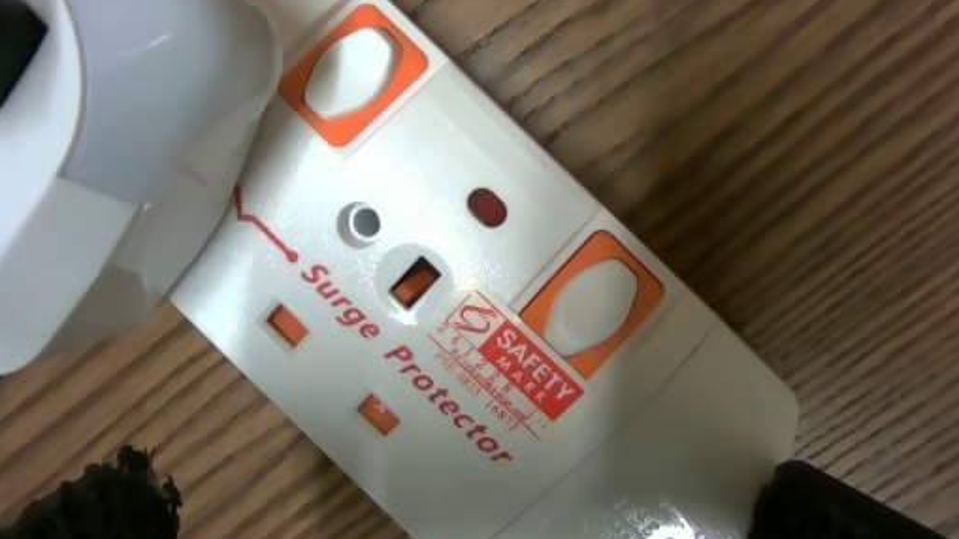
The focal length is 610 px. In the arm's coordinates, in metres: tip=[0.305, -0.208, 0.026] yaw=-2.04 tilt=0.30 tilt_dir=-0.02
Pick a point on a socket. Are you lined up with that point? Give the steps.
Socket: pixel (632, 440)
Where the gripper would land: (478, 465)
Error right in the image ≈ 0.026 m
Error up in the image ≈ 0.006 m
Image right, in the arm's axes = (cos(yaw), sin(yaw)) = (cos(-2.04), sin(-2.04)) = (-0.452, -0.892)
Image up, in the arm's axes = (-sin(yaw), cos(yaw)) = (0.892, -0.452)
Move = error right × image right + error up × image up = 0.026 × (-0.452, -0.892) + 0.006 × (0.892, -0.452) = (-0.006, -0.026) m
New position = tip + move = (0.305, -0.208) + (-0.006, -0.026) = (0.299, -0.234) m
Length of the move = √((-0.006)² + (-0.026)²) = 0.027 m
Lined up (within 0.02 m)? 0.027 ≥ 0.02, so no
